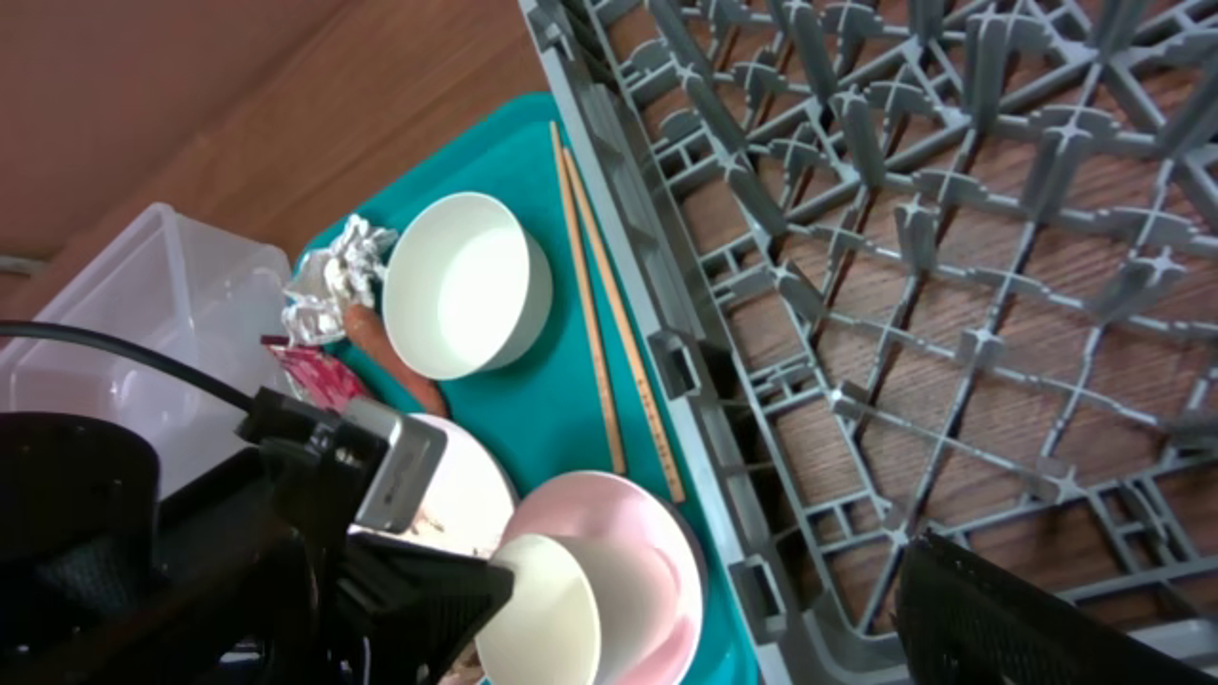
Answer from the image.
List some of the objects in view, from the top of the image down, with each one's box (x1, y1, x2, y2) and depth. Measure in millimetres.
gray dish rack: [520, 0, 1218, 685], 310 mm
teal tray: [333, 93, 757, 685], 397 mm
wooden chopstick: [550, 122, 626, 474], 363 mm
wooden chopstick: [561, 148, 685, 504], 364 mm
white bowl: [383, 192, 552, 381], 427 mm
clear plastic container: [0, 204, 289, 499], 442 mm
crumpled foil wrapper: [282, 215, 398, 346], 470 mm
pink plate: [502, 472, 704, 685], 322 mm

